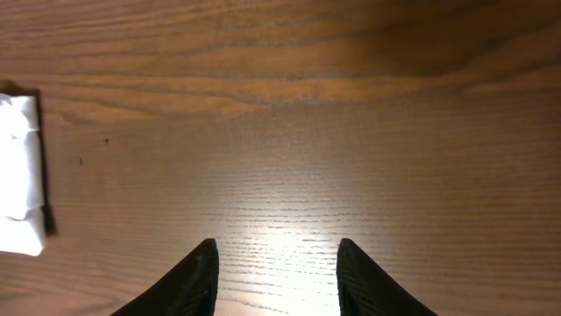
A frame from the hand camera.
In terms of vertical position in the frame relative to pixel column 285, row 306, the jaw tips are further up.
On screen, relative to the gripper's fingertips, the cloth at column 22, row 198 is higher.
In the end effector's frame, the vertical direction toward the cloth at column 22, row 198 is down.
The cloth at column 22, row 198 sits 311 mm from the gripper's fingertips.
